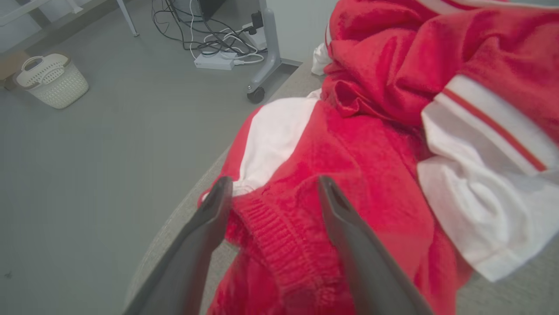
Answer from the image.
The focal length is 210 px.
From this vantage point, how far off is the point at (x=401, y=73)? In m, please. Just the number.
0.123
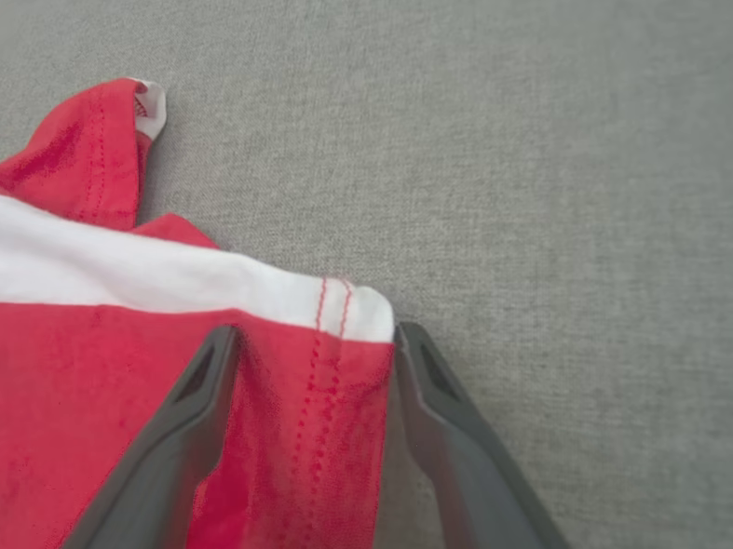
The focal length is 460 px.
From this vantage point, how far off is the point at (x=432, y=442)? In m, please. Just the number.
0.079
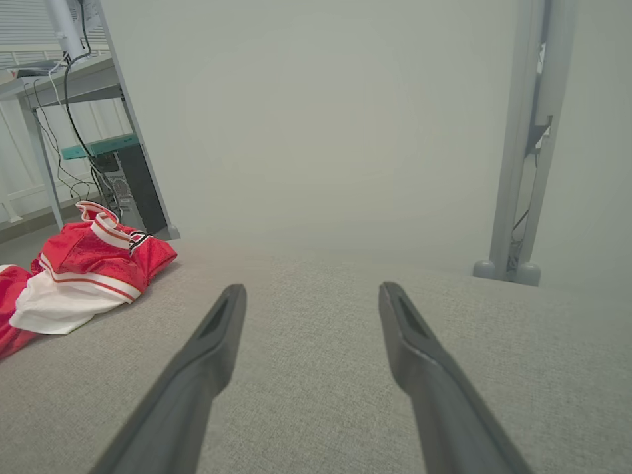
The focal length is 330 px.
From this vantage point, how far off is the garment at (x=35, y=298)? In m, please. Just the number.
0.334
